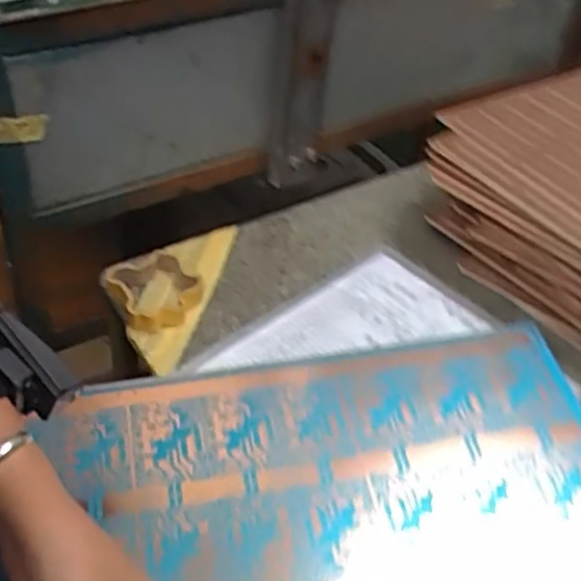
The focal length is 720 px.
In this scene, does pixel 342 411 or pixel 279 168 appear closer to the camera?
pixel 342 411

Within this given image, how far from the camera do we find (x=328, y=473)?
19.73 inches

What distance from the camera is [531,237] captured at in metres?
0.614

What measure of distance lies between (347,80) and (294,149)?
20.0cm

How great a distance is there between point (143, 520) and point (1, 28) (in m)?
0.344

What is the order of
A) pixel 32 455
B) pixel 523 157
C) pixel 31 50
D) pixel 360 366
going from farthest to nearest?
pixel 523 157
pixel 360 366
pixel 31 50
pixel 32 455

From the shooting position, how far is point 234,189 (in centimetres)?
103.4

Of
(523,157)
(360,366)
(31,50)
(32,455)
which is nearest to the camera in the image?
(32,455)

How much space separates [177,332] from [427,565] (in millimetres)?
262

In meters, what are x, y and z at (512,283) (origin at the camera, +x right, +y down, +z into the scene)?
(0.193, -0.006, 0.651)

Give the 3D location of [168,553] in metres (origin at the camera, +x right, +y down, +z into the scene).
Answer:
(-0.079, 0.171, 0.461)

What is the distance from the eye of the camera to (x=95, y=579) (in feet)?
1.230

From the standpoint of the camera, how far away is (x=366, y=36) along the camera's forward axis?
728mm

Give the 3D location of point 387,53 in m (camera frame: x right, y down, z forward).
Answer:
(0.102, -0.252, 0.782)

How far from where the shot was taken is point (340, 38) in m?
0.705

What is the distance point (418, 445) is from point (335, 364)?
0.089 m

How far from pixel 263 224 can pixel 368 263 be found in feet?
0.361

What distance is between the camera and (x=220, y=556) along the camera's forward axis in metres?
0.463

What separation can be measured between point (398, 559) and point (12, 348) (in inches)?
10.86

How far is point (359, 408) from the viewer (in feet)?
1.761

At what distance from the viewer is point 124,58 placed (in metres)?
0.521

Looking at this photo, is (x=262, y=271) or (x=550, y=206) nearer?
(x=550, y=206)

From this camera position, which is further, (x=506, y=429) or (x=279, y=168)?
(x=279, y=168)
